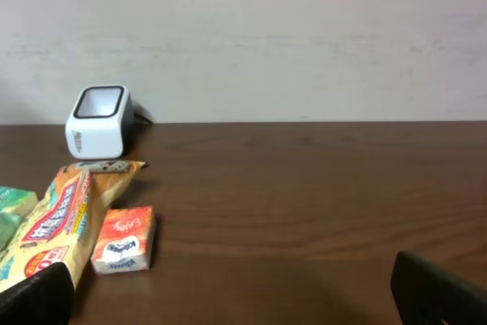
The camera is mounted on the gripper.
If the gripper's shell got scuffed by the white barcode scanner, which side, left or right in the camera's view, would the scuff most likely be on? Left.
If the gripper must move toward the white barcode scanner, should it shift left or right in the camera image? Left.
